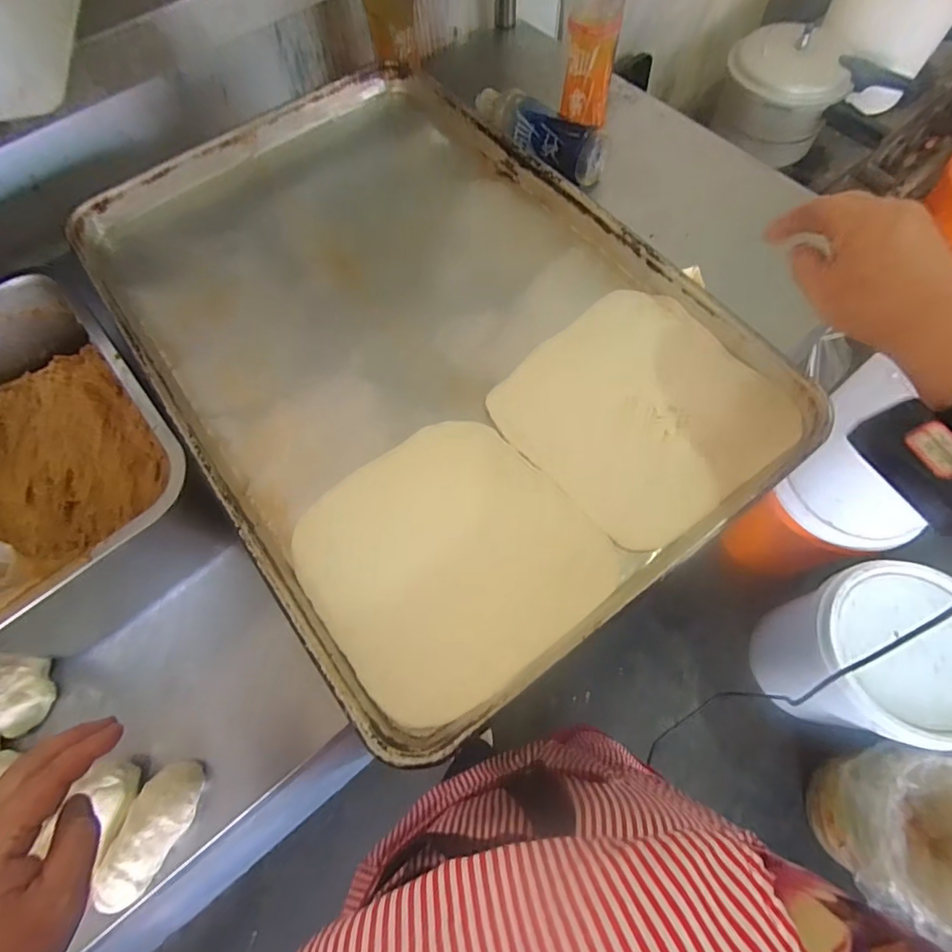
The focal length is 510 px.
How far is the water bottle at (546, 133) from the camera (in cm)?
76.1
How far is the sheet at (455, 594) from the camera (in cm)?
36.4
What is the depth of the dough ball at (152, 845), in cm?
43.8
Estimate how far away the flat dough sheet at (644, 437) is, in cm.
40.5
